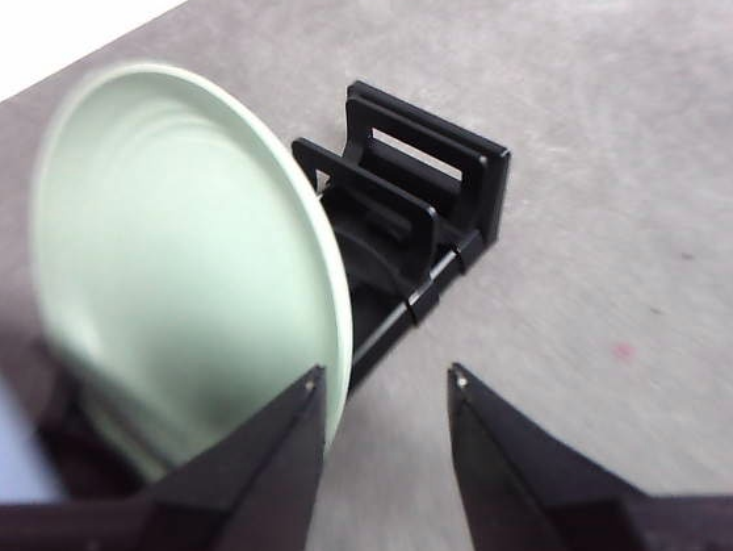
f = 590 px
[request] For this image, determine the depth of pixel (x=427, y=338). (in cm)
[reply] roughly 35.5 cm
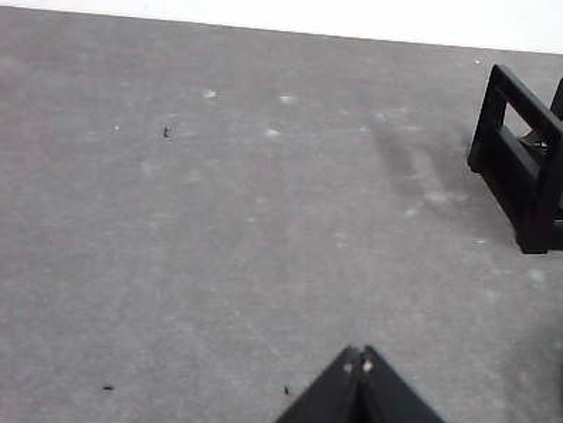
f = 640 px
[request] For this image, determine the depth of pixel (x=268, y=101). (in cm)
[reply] roughly 54.5 cm
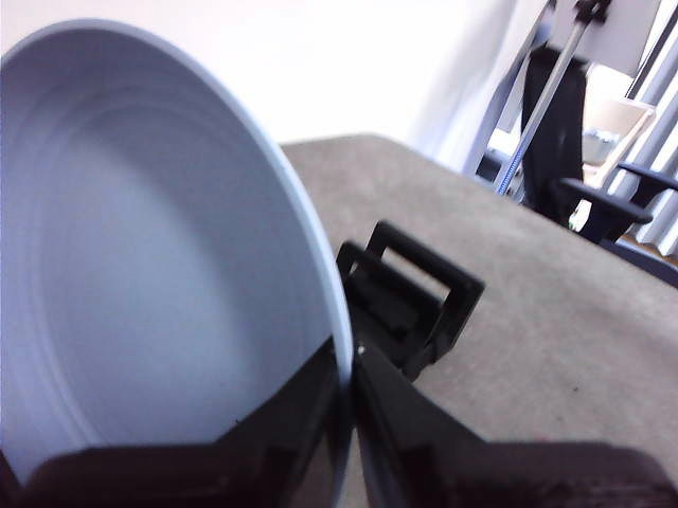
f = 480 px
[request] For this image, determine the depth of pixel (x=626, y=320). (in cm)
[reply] roughly 59.4 cm
